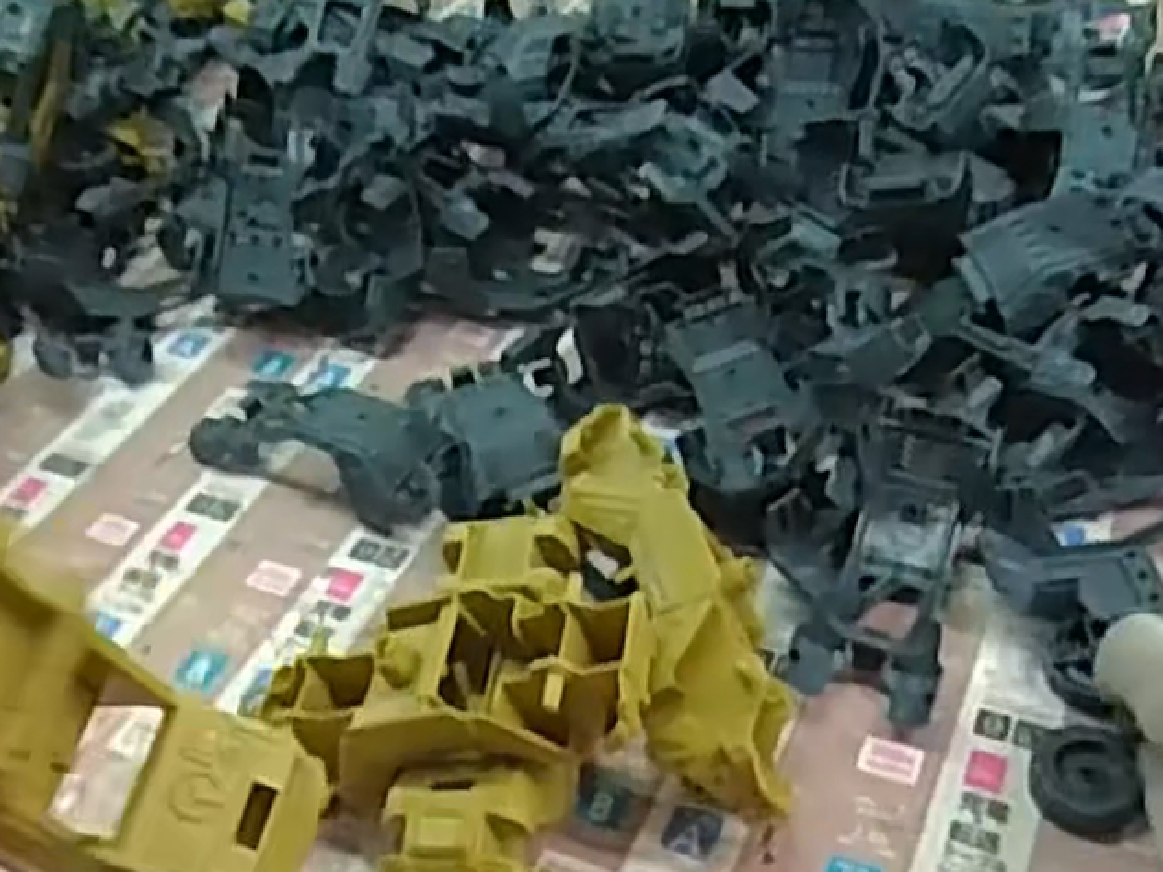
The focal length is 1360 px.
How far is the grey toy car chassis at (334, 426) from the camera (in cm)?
65.2
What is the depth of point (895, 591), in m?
0.535
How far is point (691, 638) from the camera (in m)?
0.490
